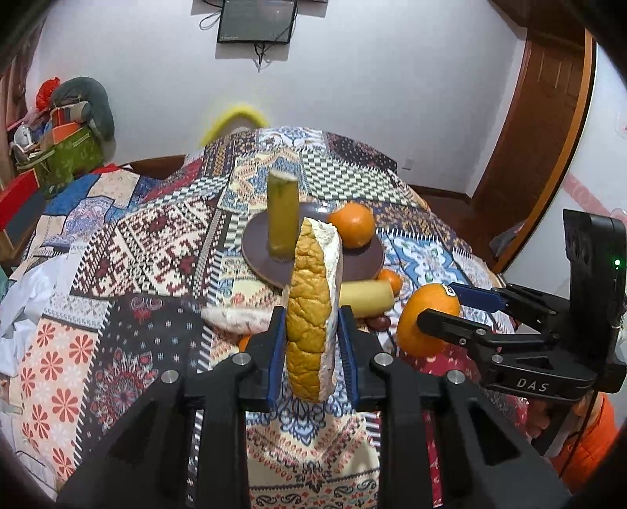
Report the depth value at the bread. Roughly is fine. about 11 centimetres
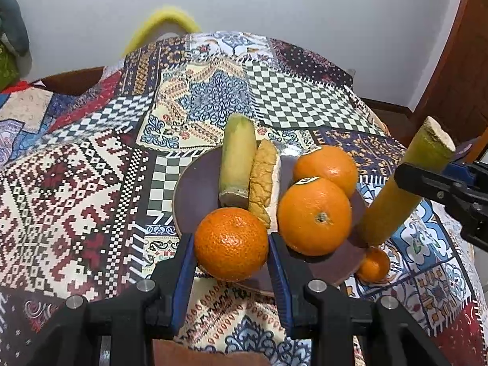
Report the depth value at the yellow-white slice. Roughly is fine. about 19 centimetres
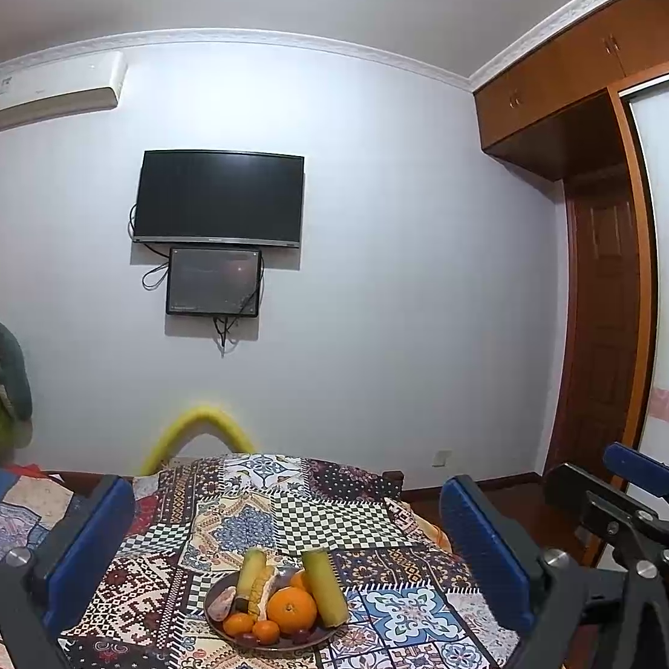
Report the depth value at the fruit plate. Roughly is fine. about 37 centimetres
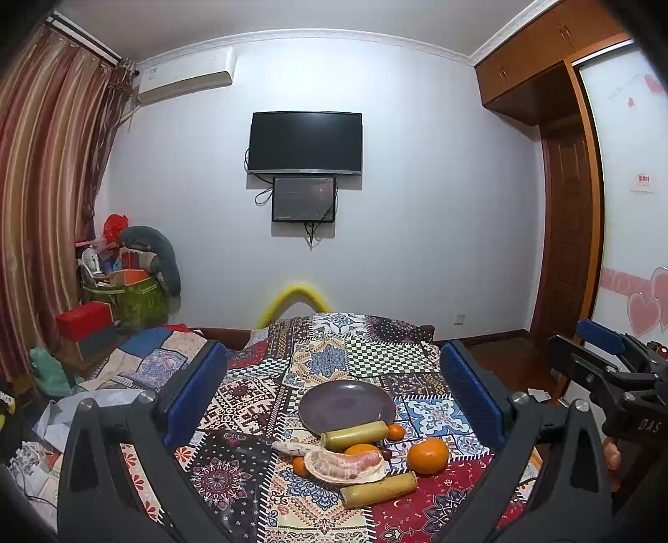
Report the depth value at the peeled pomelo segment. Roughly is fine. about 28 centimetres
